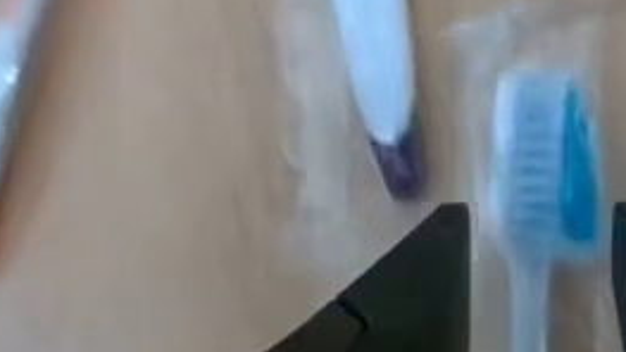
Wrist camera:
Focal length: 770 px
The blue-and-white wrapped toothbrush located at (536, 184) closer than the spot at (334, 348)?
A) No
B) Yes

A

Find the distance between the spot at (89, 129) and the camera.
A) 18.1 cm
B) 9.3 cm
C) 4.7 cm

A

Less than 30 cm between the lens and the spot at (551, 110)?
A) Yes
B) No

A

Tell me if the spot at (393, 258) is nearer to the camera than 3.8 cm.
A) Yes
B) No

B

Checking: how far is the spot at (567, 70) from my camera right now?
A) 2.2 cm
B) 12.0 cm
C) 6.8 cm
D) 3.8 cm

B

Quick one: depth of the spot at (534, 48)?
A) 25.5 cm
B) 12.4 cm
C) 52.8 cm

B

The spot at (189, 336) is how far from the camera?
A) 8.0 cm
B) 16.3 cm

B

